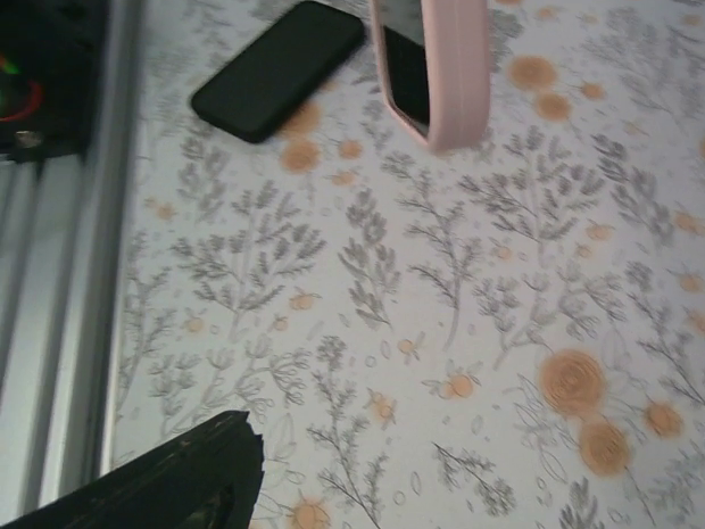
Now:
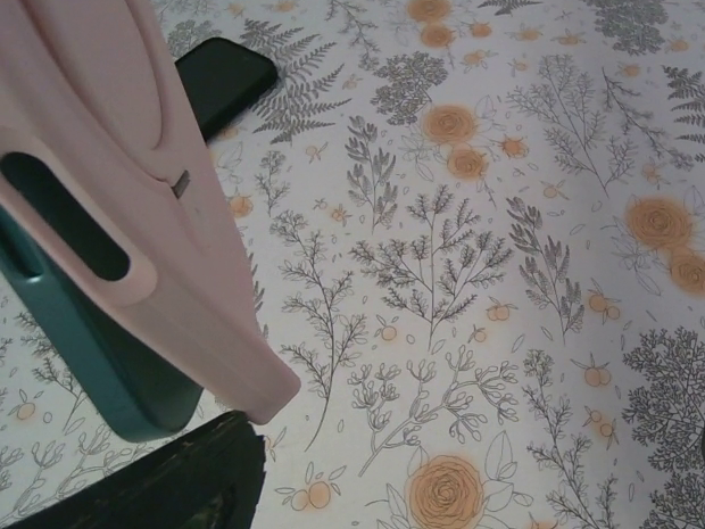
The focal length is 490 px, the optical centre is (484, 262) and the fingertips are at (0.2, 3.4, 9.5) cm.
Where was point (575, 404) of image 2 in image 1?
[675, 305]
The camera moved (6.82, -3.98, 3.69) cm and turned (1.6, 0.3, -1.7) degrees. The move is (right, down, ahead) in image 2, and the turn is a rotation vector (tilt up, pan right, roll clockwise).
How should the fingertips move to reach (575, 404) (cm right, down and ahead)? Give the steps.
Match in image 1: (675, 305)
Lens distortion: small
Without the rotation = (675, 305) rotated by (-1.6, -0.3, 1.7) degrees = (671, 324)
Disparity in x = 671 - 575 = 96 px
Pixels from centre = 671 - 484 = 187 px
Depth = (focal length * move right - pixels from centre * move ahead) / disparity = (490 * 6.82 - 187 * 3.69) / 96 = (3341.8 - 690.03) / 96 = 2651.77 / 96 = 27.6 cm
Right of the camera = (x - centre x) * depth / focal length = (575 - 484) * 27.6 / 490 = 5.1 cm
Down from the camera = (y - centre y) * depth / focal length = (404 - 262) * 27.6 / 490 = 8.0 cm
Offset = (right, down, depth) - fingertips = (5.1, 8.0, 27.6) - (0.2, 3.4, 9.5) = (4.9, 4.6, 18.1) cm
Between the fingers? no
